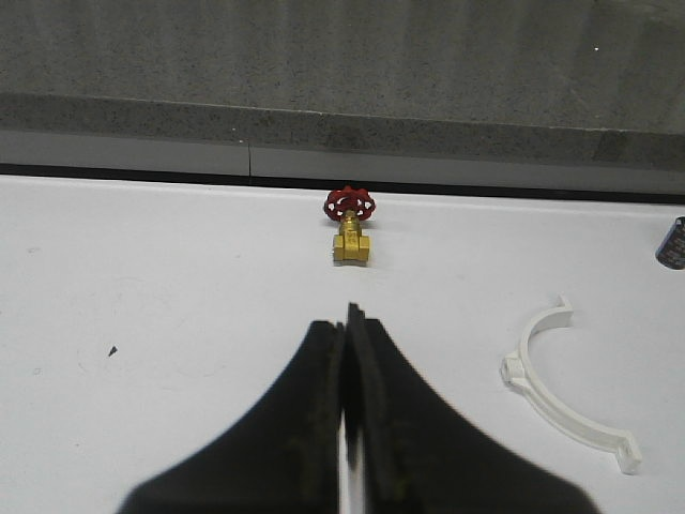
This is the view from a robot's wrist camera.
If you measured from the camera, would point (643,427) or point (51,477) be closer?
Point (51,477).

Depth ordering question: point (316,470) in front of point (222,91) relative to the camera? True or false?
True.

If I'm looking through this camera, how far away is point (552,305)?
Around 48.0 centimeters.

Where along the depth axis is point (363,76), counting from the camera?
Around 60.7 centimeters.

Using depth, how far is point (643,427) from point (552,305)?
Around 12.3 centimeters.

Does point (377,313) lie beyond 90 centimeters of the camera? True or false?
False.

